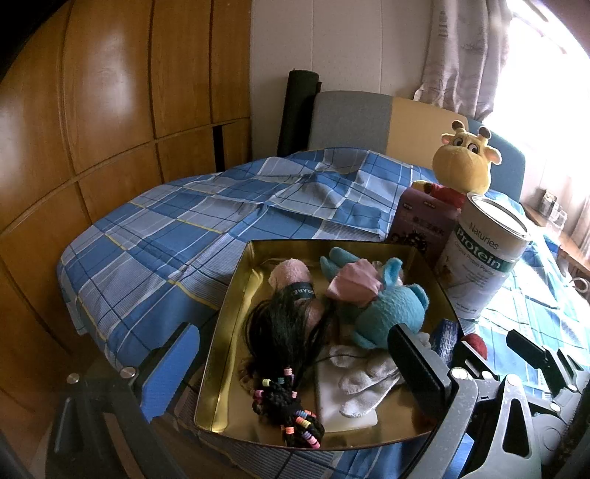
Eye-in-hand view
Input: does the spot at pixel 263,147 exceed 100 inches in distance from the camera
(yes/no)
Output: no
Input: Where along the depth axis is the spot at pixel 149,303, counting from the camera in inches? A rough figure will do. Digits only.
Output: 12
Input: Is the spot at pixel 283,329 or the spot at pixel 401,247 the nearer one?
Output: spot at pixel 283,329
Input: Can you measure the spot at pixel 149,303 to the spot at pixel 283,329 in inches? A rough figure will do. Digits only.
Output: 9
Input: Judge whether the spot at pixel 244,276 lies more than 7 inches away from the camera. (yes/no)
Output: yes
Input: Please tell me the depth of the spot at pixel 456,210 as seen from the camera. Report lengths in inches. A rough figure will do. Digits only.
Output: 12
